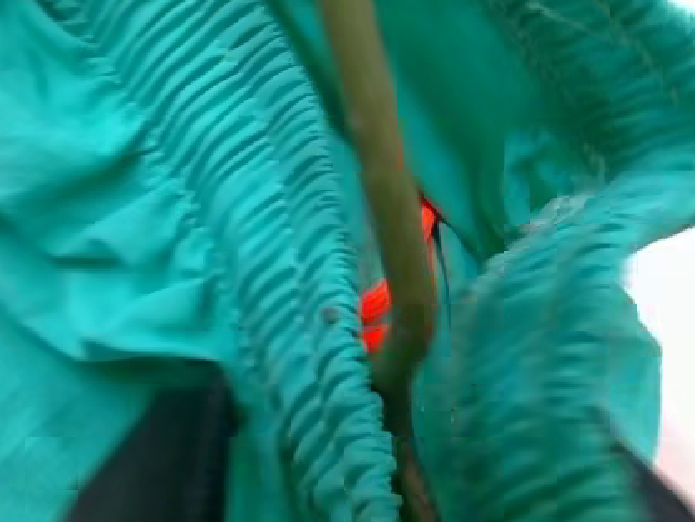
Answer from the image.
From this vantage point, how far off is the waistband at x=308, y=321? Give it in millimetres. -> 77 millimetres
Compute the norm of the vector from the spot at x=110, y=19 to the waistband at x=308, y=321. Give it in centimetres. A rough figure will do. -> 5 centimetres
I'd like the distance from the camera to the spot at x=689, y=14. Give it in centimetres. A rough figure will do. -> 9 centimetres
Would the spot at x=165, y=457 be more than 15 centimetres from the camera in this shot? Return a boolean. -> False
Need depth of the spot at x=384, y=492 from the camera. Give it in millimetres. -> 67 millimetres
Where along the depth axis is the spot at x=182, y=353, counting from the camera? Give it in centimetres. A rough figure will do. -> 8 centimetres
